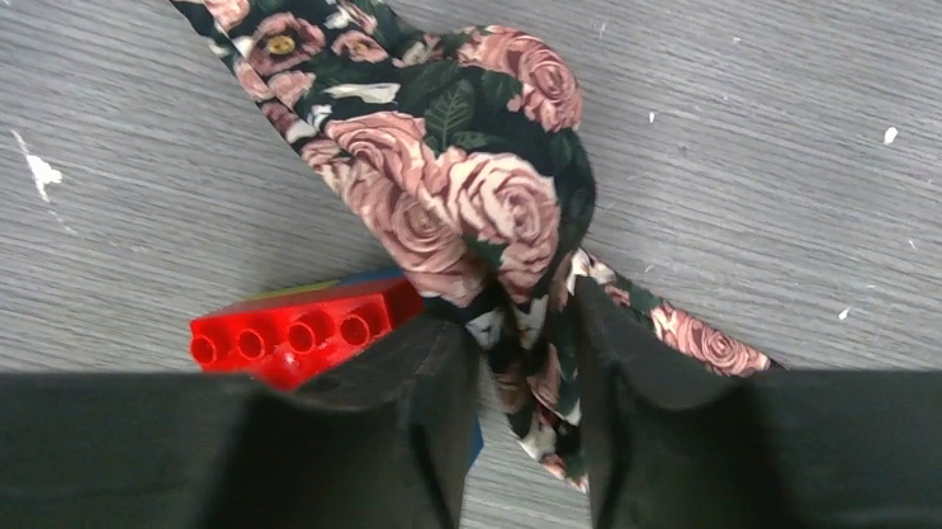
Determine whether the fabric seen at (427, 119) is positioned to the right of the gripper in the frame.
No.
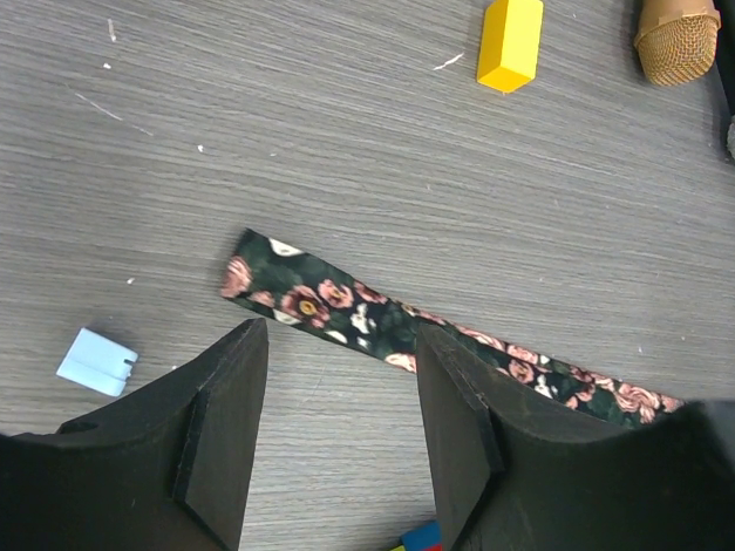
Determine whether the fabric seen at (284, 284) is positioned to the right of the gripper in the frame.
No.
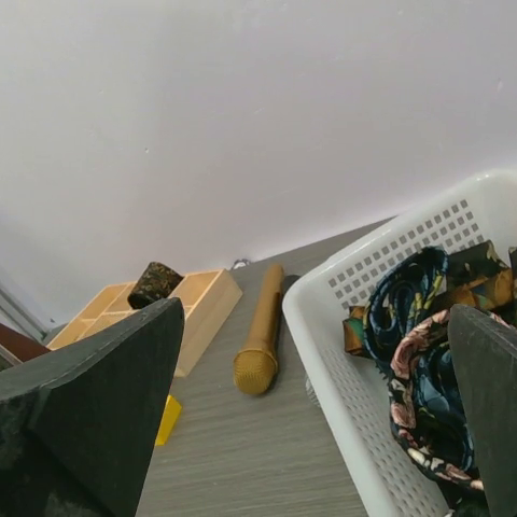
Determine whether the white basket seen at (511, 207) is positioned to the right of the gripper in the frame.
Yes.
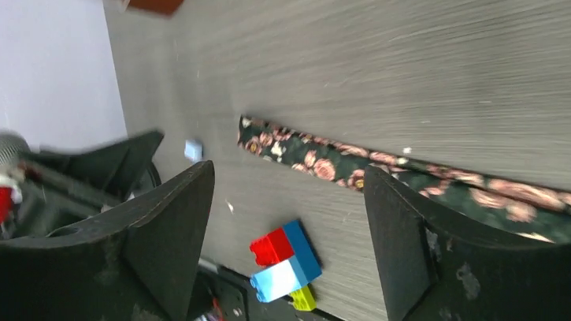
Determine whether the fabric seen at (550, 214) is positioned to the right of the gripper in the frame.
Yes.
